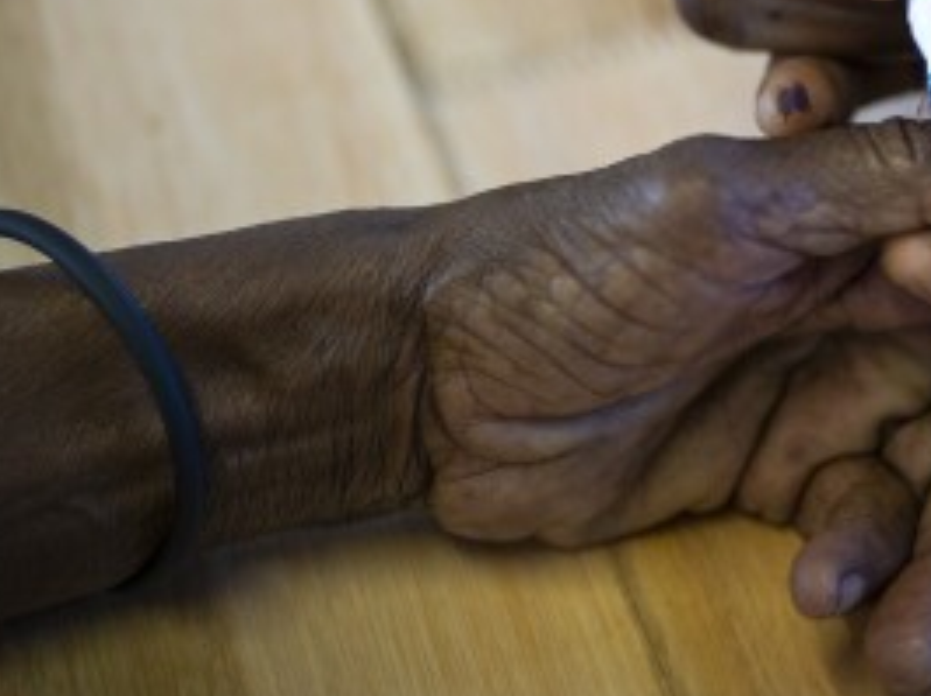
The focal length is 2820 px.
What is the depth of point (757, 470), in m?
0.489
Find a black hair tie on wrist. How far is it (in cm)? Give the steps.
Pixel: (138, 351)
Endpoints: (12, 211), (208, 508)
Apparent size = sqrt((208 - 12)**2 + (508 - 211)**2) = 356 px
Physical size ~ 5.8 cm
Depth = focal length * physical size / apparent size = 2820 * 5.8 / 356 = 45.9 cm
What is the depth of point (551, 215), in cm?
47.0
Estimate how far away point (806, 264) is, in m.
0.471
